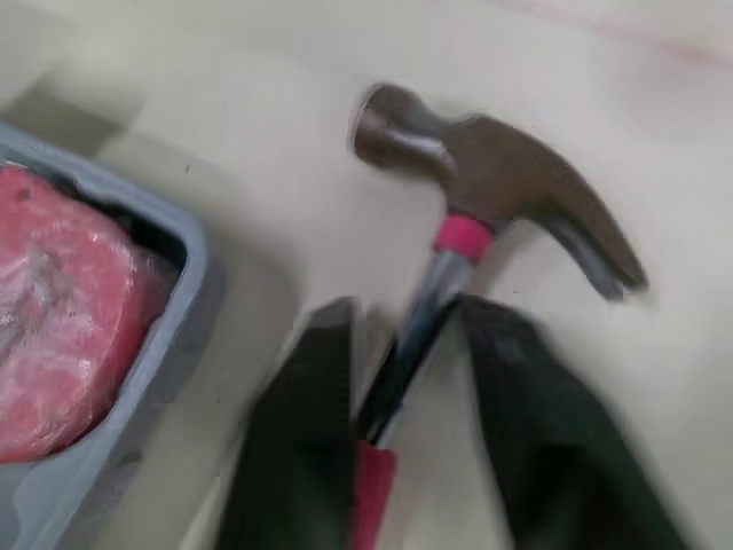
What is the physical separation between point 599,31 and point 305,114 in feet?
0.263

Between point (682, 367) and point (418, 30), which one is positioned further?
point (418, 30)

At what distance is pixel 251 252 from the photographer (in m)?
0.106

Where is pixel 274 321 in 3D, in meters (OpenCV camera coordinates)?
(-0.021, 0.010, 0.100)

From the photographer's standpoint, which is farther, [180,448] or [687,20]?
[687,20]

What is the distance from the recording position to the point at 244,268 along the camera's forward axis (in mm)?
105

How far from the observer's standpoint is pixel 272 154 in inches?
4.55

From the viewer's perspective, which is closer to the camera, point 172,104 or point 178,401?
point 178,401

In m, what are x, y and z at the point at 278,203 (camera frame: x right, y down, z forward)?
(-0.022, -0.018, 0.110)

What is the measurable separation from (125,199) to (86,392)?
43mm

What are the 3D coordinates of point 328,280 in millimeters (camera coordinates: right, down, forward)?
(-9, 1, 103)

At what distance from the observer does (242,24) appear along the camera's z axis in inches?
5.15

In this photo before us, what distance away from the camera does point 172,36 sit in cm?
13.2

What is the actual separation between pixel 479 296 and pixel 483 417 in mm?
31

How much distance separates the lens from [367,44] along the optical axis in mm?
123

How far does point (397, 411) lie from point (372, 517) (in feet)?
0.067

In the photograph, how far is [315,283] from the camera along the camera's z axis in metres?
0.103

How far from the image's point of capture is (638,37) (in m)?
0.114

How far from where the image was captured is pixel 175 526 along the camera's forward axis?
0.292 feet

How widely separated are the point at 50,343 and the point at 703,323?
0.134 m

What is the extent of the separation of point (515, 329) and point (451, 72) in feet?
0.233
